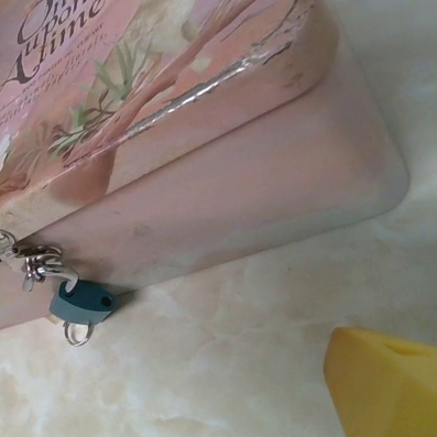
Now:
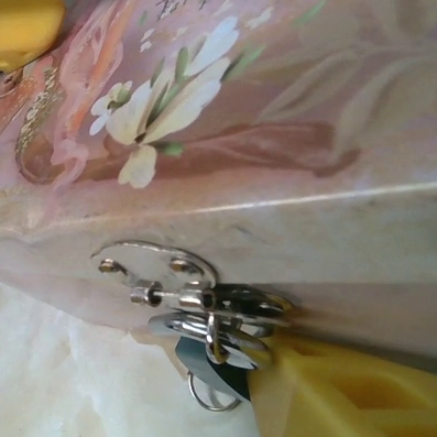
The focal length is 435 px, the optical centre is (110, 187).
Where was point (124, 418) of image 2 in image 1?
[26, 366]
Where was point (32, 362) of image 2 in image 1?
out of view
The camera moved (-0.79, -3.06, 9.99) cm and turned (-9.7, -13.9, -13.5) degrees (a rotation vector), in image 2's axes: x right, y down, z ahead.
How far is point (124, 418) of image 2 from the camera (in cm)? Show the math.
Same point in image 1: (26, 366)
Lens distortion: small
With the camera's turn undone = (26, 366) rotated by (9.7, 13.9, 13.5) degrees = (105, 271)
Parallax in y = 271 − 418 = -147 px
Pixels from centre = 271 − 187 = 84 px
Depth = (focal length × move down − pixels from centre × move ahead) / parallax = (435 × (-3.06) − 84 × 9.99) / (-147) = (-1331.1 − 839.16) / (-147) = -2170.26 / (-147) = 14.8 cm
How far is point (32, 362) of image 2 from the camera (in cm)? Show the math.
Same point in image 1: out of view, so can't triangulate
Depth by eye ≈ 20.1 cm
